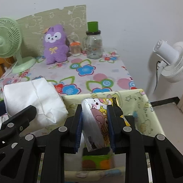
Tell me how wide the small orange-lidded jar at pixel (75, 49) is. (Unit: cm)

about 6 cm

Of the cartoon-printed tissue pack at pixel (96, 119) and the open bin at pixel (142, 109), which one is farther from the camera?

the open bin

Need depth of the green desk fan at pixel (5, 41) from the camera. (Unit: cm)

about 37 cm

